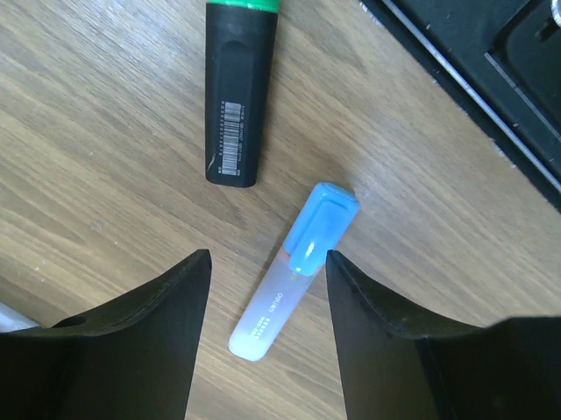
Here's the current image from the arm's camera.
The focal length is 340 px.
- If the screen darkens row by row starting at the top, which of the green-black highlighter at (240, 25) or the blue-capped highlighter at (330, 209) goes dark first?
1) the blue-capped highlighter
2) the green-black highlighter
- 2
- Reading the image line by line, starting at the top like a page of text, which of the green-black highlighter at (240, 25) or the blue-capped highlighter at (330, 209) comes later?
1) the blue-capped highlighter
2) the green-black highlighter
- 1
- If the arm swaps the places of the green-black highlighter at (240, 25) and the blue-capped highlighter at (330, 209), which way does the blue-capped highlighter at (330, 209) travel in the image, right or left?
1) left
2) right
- 1
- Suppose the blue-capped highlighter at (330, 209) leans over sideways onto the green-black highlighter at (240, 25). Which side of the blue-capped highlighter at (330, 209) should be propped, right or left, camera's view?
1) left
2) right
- 1
